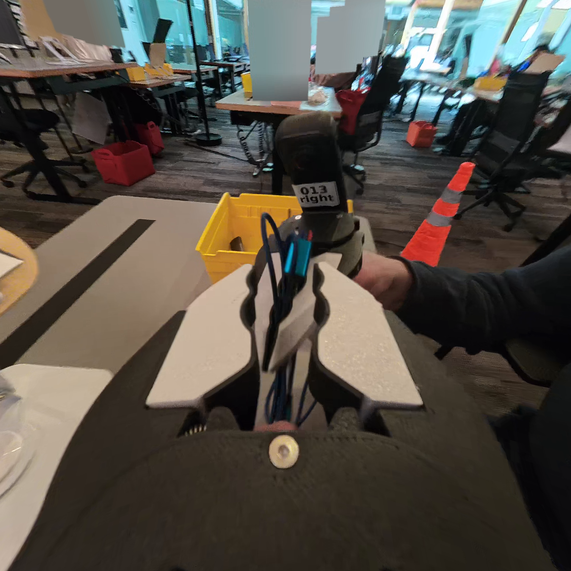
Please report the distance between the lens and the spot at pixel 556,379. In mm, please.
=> The camera is 279 millimeters from the spot at pixel 556,379.
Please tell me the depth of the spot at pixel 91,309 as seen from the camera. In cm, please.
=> Approximately 41.4 centimeters.
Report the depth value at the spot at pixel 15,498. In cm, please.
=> That's 24.1 centimeters.
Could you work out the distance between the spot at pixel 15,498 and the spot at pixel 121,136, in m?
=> Somewhere around 3.375 meters.
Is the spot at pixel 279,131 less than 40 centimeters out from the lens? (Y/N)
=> Y
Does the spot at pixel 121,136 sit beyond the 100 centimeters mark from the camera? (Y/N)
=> Y
